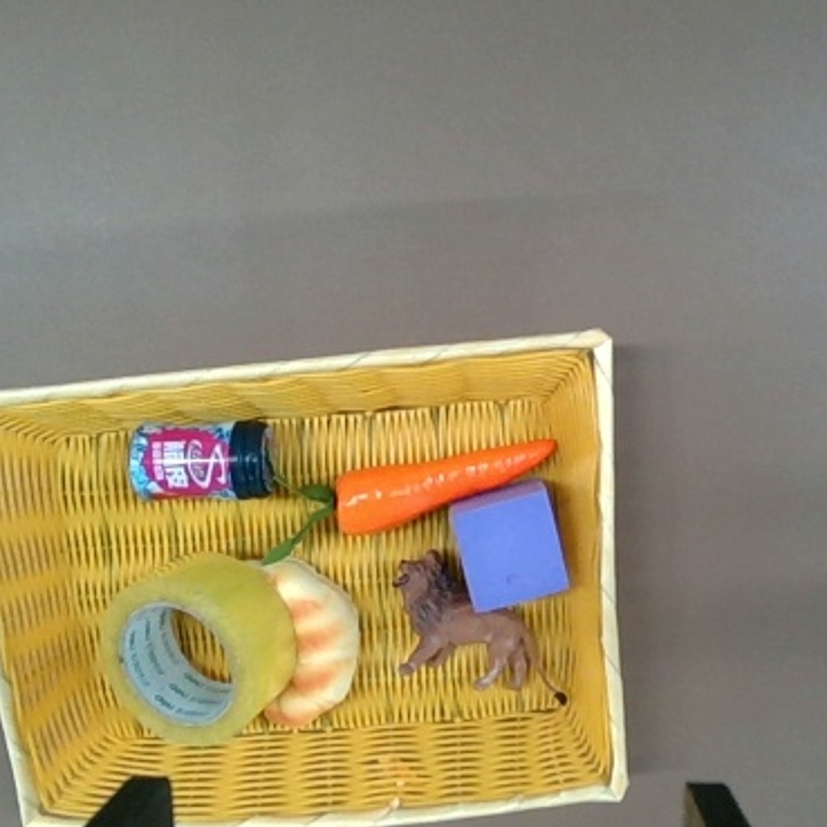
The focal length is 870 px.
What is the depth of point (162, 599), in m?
0.506
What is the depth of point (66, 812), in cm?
54.7
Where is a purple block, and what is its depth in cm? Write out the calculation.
Position in the image: (505, 530)
Edges: (495, 490), (524, 601)
Apparent size = √((524 - 495)² + (601 - 490)²) = 115 px
Physical size ≈ 6.8 cm
Depth = focal length · physical size / apparent size = 870 · 6.8 / 115 = 51.4 cm
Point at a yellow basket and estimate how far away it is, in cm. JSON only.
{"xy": [57, 534], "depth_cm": 56.5}
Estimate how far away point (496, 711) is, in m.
0.591
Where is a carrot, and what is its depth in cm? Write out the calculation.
Position in the image: (382, 496)
Edges: (337, 505), (516, 476)
Apparent size = √((516 - 337)² + (505 - 476)²) = 181 px
Physical size ≈ 11.2 cm
Depth = focal length · physical size / apparent size = 870 · 11.2 / 181 = 53.8 cm
